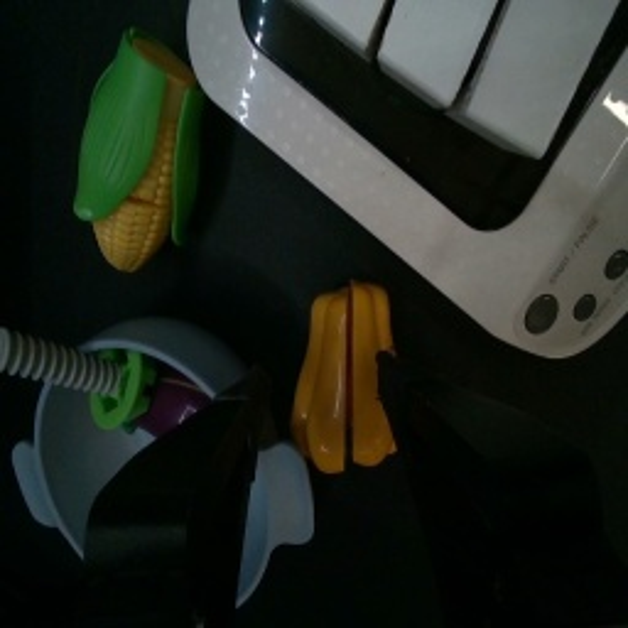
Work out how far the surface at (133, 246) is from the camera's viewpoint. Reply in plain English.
The depth of the surface at (133, 246) is 164 mm.
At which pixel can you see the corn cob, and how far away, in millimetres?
(138, 148), 142 mm
